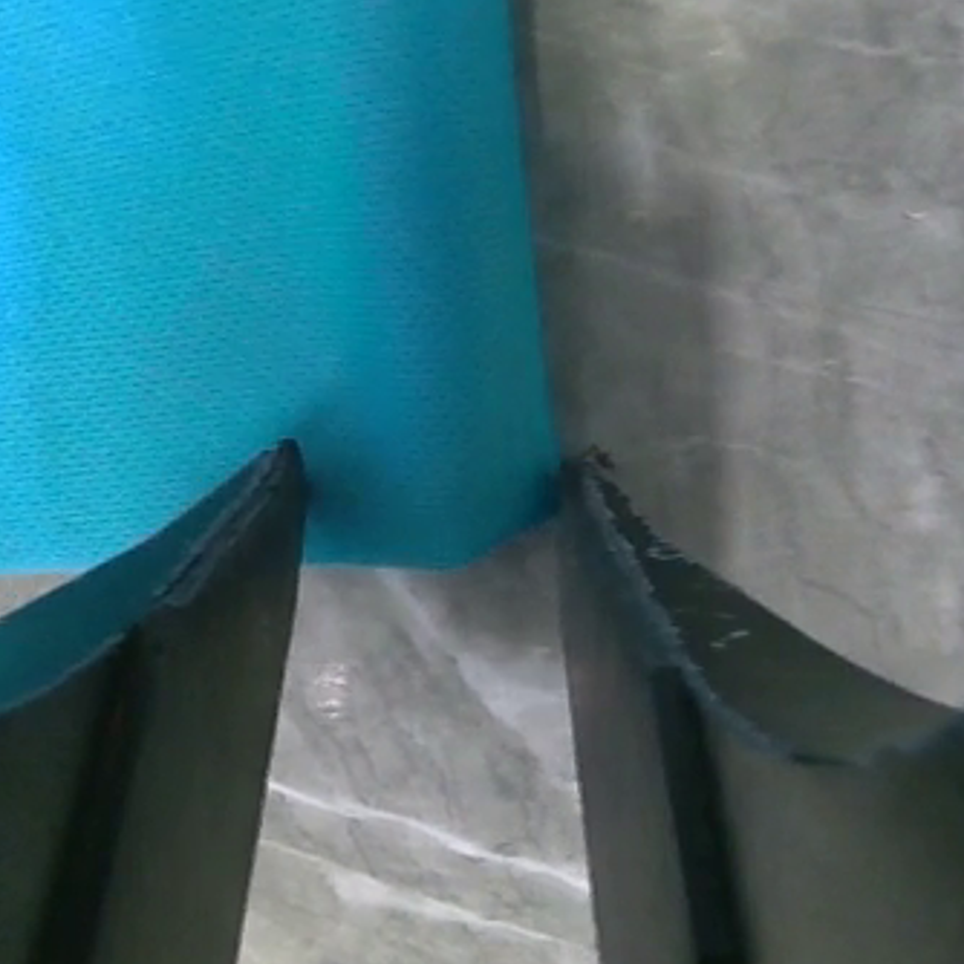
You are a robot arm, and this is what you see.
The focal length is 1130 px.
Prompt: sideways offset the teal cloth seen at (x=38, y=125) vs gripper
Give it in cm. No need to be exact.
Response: left 5 centimetres

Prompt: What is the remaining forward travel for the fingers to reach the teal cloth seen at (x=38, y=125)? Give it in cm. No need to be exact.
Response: about 4 centimetres

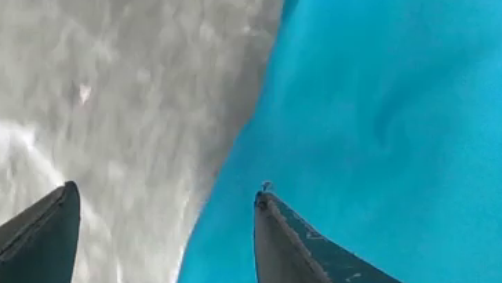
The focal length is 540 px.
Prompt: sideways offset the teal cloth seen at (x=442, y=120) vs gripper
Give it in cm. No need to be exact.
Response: right 11 centimetres

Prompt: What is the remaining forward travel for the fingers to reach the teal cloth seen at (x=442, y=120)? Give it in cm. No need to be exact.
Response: about 7 centimetres

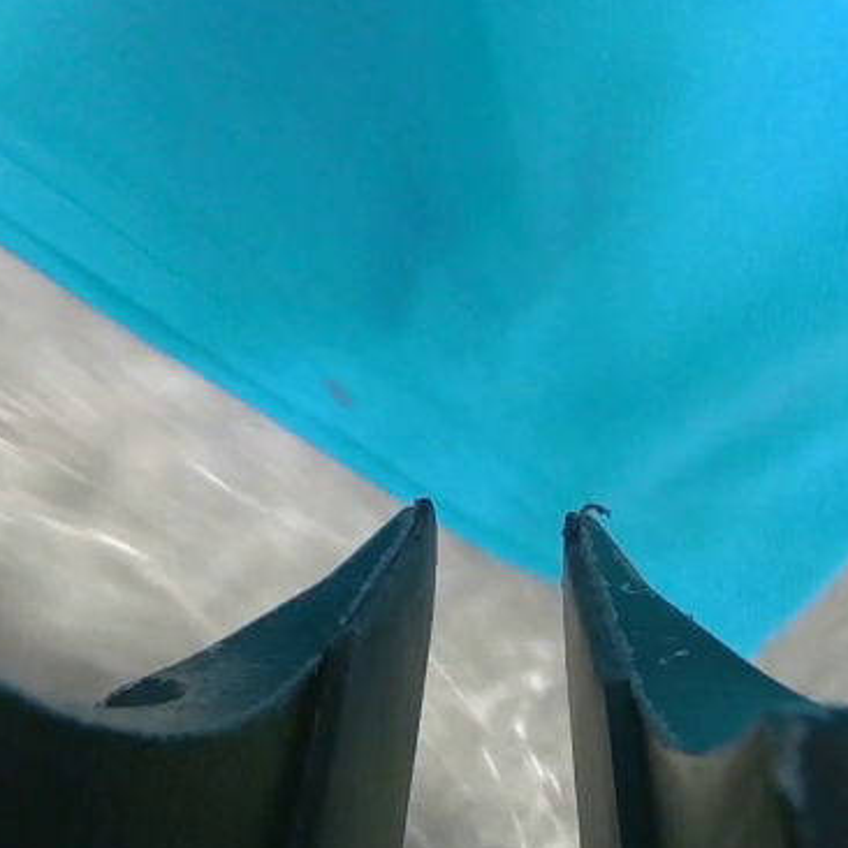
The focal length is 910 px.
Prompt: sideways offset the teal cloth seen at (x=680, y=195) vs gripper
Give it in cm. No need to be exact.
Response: right 3 centimetres

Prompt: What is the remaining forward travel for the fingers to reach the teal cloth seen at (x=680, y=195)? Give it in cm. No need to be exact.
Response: about 7 centimetres

